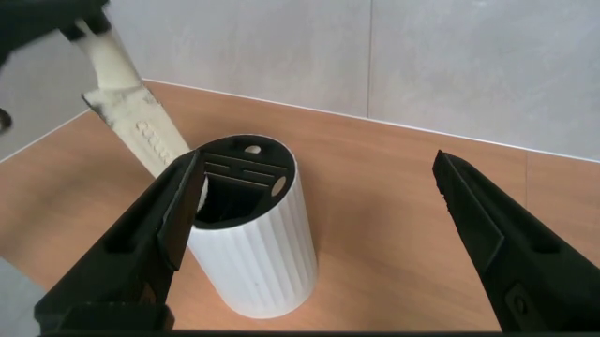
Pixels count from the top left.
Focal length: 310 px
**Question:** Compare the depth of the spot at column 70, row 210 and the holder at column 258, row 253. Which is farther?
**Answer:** The spot at column 70, row 210

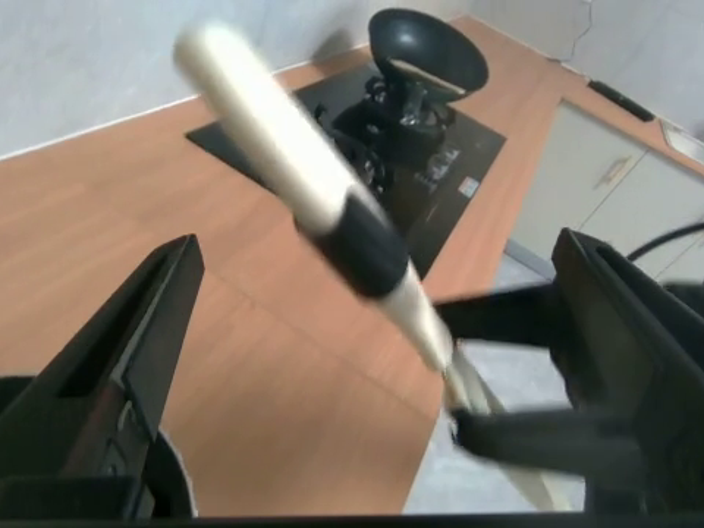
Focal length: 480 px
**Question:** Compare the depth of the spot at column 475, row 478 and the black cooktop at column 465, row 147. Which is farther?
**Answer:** The spot at column 475, row 478

